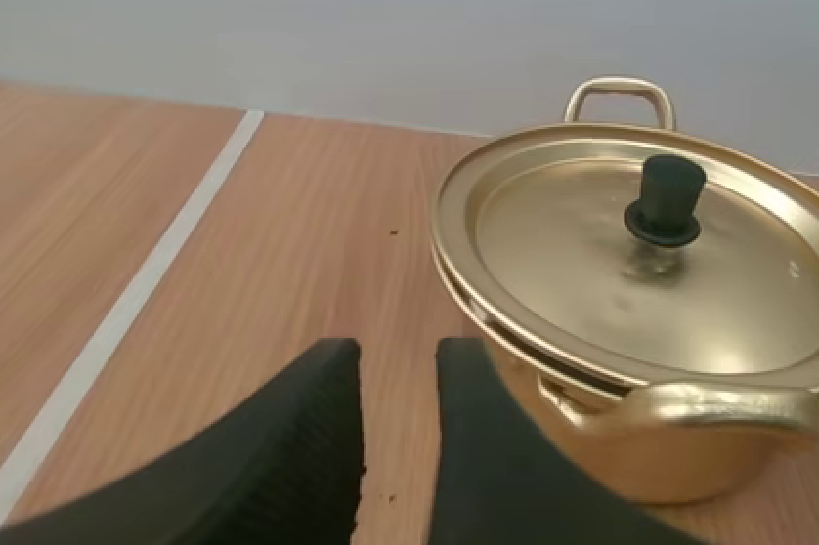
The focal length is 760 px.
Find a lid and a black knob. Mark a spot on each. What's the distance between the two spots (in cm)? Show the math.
Lid: at (644, 254), depth ≈ 26.5 cm
Black knob: at (659, 219), depth ≈ 27.0 cm
Offset across the image ≈ 1.4 cm
Depth offset = 27.0 − 26.5 = 0.5 cm
Straight-line distance = √(offset across the image² + depth offset²) = √(1.4² + 0.5²) = 1.5 cm
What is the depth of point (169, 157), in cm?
43.1
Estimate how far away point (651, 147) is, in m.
0.343
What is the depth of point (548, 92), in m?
0.477
